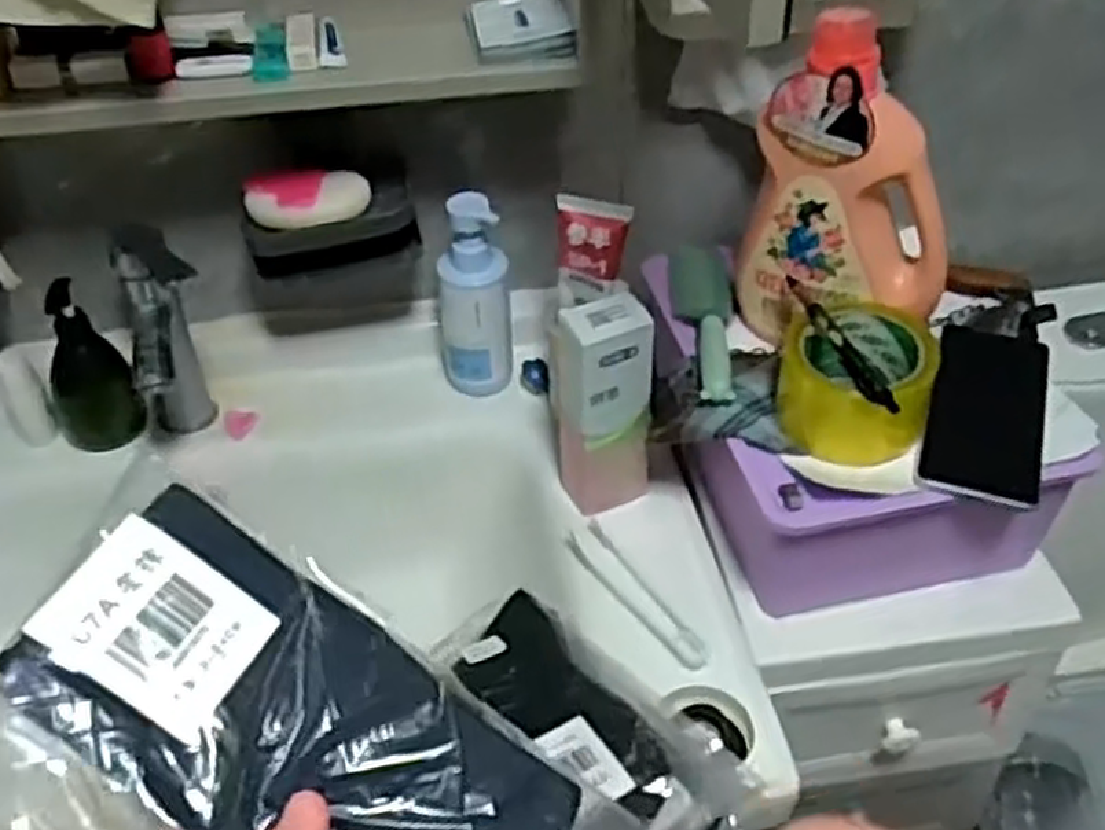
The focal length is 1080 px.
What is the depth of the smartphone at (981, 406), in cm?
73.2
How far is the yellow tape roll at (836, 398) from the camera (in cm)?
72.0
